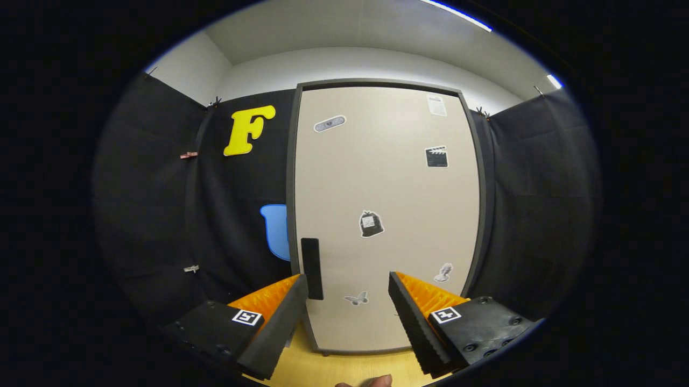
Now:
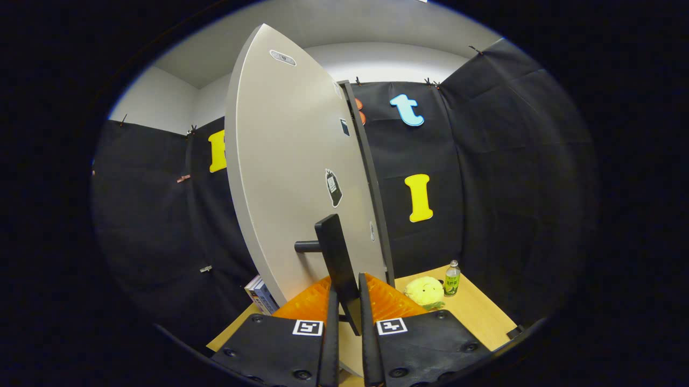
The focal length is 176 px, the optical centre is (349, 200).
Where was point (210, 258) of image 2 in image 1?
[199, 257]
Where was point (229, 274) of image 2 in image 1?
[218, 280]
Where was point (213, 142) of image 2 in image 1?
[236, 121]
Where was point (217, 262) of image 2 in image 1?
[207, 262]
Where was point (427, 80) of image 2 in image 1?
[479, 110]
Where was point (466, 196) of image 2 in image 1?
[494, 234]
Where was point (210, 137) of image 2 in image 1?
[233, 115]
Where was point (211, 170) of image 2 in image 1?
[225, 152]
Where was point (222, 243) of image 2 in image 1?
[219, 243]
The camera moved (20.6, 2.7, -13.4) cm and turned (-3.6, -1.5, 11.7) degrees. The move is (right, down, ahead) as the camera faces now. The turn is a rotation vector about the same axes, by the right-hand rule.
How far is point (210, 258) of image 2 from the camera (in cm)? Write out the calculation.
Same point in image 1: (199, 257)
Lens distortion: too large to triangulate
Estimated depth: about 84.3 cm
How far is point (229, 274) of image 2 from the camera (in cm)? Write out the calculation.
Same point in image 1: (218, 280)
Lens distortion: too large to triangulate
Estimated depth: about 86.4 cm
